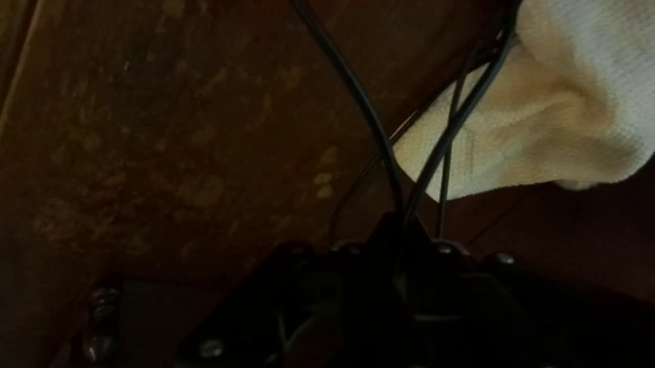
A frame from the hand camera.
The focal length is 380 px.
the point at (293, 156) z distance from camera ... 298 mm
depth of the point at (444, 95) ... 295 mm
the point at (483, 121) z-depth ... 305 mm
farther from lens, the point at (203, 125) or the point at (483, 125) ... the point at (483, 125)
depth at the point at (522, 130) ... 311 mm
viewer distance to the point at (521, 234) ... 451 mm
